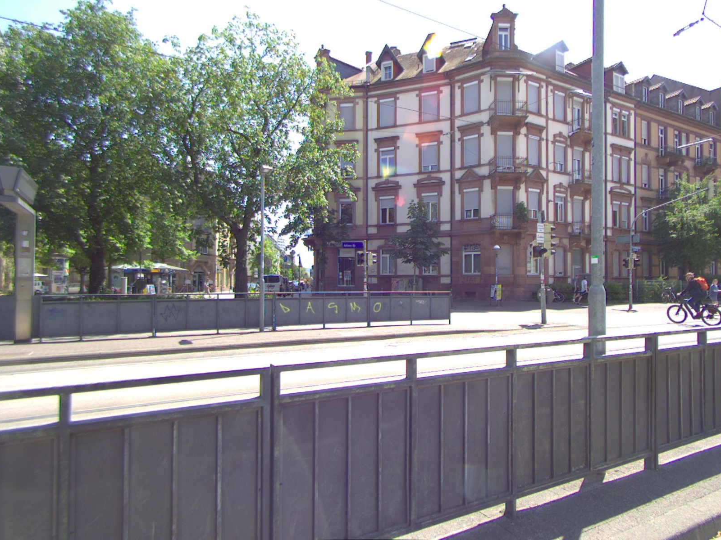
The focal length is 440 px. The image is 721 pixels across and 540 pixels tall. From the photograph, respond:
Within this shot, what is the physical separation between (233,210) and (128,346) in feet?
41.8

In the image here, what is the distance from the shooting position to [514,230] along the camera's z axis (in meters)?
29.7

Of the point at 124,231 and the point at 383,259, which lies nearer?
the point at 124,231

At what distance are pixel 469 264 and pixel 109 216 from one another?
21819 mm

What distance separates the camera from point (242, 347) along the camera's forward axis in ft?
30.4

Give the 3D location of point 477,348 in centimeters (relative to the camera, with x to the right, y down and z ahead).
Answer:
(246, 159, 922)

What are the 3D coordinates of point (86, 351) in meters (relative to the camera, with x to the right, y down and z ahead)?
(-5.00, 1.43, 8.29)

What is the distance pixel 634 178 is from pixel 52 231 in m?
40.4

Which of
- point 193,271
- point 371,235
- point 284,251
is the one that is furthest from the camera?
point 193,271

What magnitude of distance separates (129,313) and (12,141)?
411 inches

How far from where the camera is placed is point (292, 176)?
53.4 ft

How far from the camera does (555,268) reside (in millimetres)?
32214

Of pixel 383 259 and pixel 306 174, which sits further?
pixel 383 259

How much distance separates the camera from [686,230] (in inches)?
1221

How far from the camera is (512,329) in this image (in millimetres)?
12689

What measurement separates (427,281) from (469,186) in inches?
283

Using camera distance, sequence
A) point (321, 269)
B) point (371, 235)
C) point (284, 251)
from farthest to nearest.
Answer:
1. point (284, 251)
2. point (371, 235)
3. point (321, 269)

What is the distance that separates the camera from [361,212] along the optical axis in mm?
34374

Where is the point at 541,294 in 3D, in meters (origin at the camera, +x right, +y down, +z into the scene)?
(6.26, 0.81, 15.05)

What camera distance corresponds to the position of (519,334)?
1157 centimetres

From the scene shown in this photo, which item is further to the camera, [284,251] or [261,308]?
[284,251]

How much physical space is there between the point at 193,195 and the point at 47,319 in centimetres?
1137

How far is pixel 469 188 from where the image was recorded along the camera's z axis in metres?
30.9
